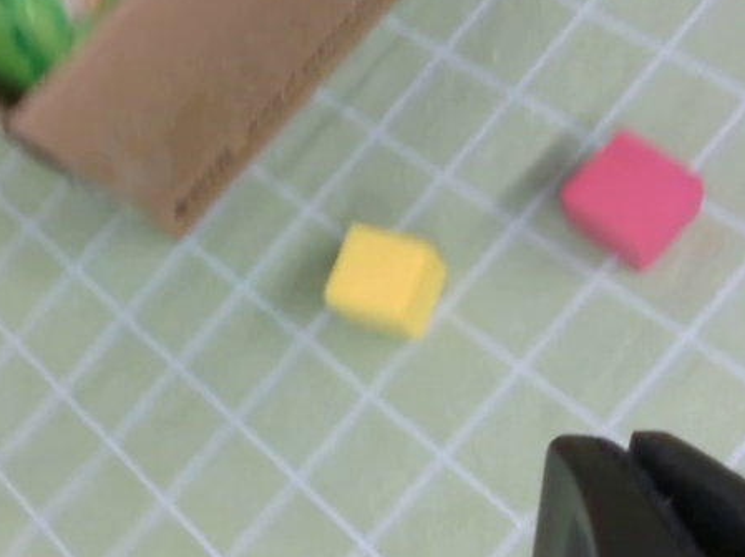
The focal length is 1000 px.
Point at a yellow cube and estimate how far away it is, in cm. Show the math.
Position in the image: (387, 279)
Endpoints: (335, 261), (440, 298)
Size in pixels = sqrt((440 - 335)^2 + (298 - 261)^2) = 111 px
True size: about 4.9 cm
Distance = focal length * true size / size in pixels = 1000 * 4.9 / 111 = 44.1 cm
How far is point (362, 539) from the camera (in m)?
0.42
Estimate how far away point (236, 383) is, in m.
0.46
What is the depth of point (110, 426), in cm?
48.2
